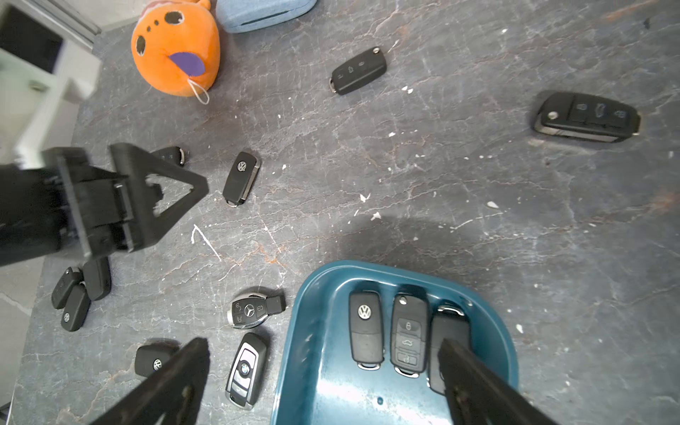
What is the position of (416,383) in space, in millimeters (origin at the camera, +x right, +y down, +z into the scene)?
(85, 152, 226)

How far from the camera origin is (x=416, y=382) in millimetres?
227

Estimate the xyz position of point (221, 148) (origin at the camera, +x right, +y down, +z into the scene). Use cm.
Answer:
(-15.3, -8.7, 34.6)

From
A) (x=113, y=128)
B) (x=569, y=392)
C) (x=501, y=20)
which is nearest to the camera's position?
(x=569, y=392)

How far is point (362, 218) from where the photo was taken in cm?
26.9

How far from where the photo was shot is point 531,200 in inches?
8.77

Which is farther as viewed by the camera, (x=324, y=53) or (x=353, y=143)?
(x=324, y=53)

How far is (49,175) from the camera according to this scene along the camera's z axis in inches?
5.80

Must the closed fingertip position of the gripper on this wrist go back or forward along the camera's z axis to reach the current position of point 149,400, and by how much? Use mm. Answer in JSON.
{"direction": "back", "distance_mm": 32}

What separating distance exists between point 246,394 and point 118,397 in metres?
0.224

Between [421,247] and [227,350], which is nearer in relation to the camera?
[421,247]

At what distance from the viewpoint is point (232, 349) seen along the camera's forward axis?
0.293m

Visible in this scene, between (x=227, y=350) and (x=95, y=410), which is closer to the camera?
(x=227, y=350)

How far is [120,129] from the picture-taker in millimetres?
428

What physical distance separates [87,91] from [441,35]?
1.111ft

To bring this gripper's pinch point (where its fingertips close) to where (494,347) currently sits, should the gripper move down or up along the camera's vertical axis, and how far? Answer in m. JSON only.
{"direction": "down", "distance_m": 0.043}

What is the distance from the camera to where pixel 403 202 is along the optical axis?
0.845ft

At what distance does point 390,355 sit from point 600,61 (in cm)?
32.4

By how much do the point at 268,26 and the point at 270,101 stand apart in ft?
0.382

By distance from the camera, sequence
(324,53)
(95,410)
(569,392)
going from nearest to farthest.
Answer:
(569,392), (324,53), (95,410)

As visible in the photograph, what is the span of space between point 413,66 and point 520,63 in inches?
4.11

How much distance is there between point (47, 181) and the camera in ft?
0.485

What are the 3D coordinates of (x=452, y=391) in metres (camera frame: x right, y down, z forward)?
(0.046, 0.061, 0.087)

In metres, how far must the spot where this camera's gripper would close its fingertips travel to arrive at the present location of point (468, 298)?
0.128

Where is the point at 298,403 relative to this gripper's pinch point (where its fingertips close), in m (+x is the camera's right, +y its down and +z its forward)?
(-0.029, 0.126, 0.142)

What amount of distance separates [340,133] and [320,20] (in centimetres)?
16.2

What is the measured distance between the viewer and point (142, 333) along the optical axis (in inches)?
13.35
